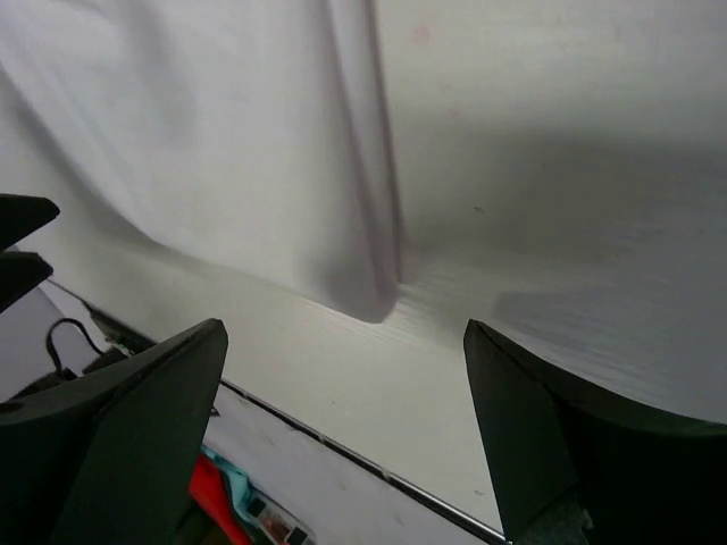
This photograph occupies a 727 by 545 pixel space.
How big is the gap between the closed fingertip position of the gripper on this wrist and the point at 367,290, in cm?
4.7

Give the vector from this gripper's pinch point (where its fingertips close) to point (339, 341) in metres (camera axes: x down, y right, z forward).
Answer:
(0.017, -0.007, 0.095)

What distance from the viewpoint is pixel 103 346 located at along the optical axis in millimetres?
687

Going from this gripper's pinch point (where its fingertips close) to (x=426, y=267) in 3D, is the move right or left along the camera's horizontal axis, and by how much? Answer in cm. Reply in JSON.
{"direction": "right", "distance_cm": 3.0}

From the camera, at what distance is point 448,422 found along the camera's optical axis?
0.233 metres

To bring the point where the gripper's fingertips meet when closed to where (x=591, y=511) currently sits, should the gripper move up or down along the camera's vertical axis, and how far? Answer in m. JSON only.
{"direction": "down", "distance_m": 0.020}

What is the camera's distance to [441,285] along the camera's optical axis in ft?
0.550

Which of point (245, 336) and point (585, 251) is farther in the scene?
point (245, 336)

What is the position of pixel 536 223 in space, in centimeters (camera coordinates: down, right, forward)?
(-1.6, 4.9, 12.7)

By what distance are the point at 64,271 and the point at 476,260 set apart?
1.929 feet

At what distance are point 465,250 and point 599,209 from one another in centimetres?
4.5

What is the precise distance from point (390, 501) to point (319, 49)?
35.4 cm

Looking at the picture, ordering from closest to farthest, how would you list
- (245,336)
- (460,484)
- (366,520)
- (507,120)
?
(507,120) → (460,484) → (245,336) → (366,520)

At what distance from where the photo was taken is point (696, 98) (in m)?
0.088

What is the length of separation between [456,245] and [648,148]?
2.51 inches

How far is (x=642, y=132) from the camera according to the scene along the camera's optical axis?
0.097 meters

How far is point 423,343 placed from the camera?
199 mm

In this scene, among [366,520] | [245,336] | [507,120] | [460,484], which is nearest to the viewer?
[507,120]

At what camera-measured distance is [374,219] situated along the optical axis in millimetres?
166

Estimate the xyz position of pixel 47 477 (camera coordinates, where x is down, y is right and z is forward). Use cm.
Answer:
(2.9, -4.7, 6.5)

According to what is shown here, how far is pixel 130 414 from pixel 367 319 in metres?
0.131

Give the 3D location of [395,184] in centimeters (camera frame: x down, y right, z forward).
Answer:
(-3.2, 1.1, 14.8)

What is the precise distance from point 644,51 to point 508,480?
99mm

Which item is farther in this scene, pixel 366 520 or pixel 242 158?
pixel 366 520

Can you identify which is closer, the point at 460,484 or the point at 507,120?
the point at 507,120

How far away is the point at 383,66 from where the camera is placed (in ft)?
0.404

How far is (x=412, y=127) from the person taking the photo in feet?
0.429
